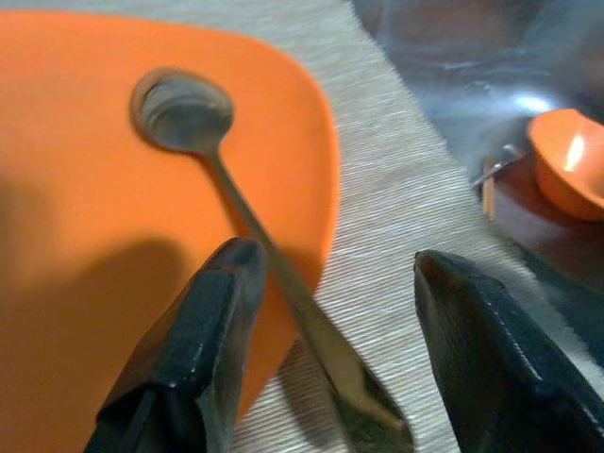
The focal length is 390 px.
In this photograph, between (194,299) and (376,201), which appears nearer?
(194,299)

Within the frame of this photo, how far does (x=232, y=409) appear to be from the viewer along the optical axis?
0.241 feet

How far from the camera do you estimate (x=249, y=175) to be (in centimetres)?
17.4

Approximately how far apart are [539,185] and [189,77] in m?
0.418

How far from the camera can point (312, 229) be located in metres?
0.160

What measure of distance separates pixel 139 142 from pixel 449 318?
0.510 feet

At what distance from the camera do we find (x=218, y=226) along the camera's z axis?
157 millimetres

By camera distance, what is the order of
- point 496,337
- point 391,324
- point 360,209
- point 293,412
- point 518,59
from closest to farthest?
point 496,337
point 293,412
point 391,324
point 360,209
point 518,59

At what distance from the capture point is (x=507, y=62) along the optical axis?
0.531m

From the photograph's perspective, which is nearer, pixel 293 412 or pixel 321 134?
pixel 293 412

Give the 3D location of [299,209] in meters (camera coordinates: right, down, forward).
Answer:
(-0.002, -0.006, 0.165)

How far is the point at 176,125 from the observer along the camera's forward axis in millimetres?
182

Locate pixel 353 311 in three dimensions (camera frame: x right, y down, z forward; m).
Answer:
(0.020, 0.035, 0.151)

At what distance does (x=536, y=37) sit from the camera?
1.676ft

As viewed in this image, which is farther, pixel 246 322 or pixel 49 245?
pixel 49 245

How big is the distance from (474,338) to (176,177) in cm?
13.9

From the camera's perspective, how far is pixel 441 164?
20.1 cm

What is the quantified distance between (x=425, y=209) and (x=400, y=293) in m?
0.048

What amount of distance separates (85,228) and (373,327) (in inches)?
4.71

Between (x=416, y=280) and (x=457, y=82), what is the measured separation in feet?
1.617

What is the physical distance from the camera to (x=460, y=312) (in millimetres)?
76

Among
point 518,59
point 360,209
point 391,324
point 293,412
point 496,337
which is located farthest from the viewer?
point 518,59

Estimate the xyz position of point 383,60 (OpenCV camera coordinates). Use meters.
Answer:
(0.052, -0.105, 0.245)
